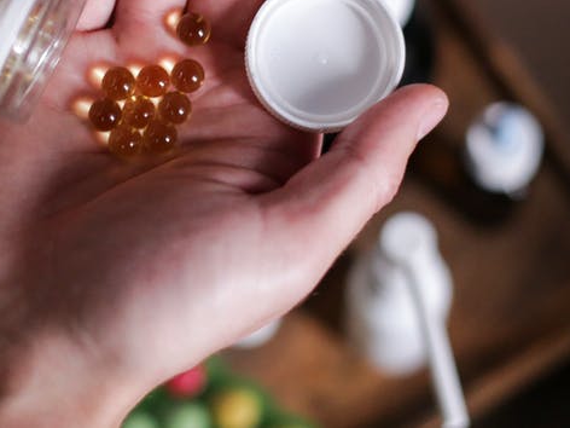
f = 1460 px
Calculate the distance from the jar lid at 324,53 to the wooden tray at 489,261.
Answer:
163 millimetres
In three-dimensional space, how far apart are the spot at pixel 304,104 and the spot at pixel 162,239?
Answer:
My estimate is 66 millimetres.
Is the jar lid at 324,53 more than 800 millimetres from where the picture was taken?
Answer:
No
What's the range from the camera to the wooden tray?
Answer:
Approximately 543 millimetres.
Less than 300 millimetres between the lens and the spot at pixel 320,50?
Answer:
No
Is distance camera to the spot at pixel 304,104 smaller than 200 millimetres?
Answer:
No
Please tell me the depth of the spot at pixel 184,248 as seen from the camera.
Answer:
Estimated at 368 millimetres.
Need depth of the spot at pixel 162,239 from the camera.
Answer:
I'd say 371 millimetres.
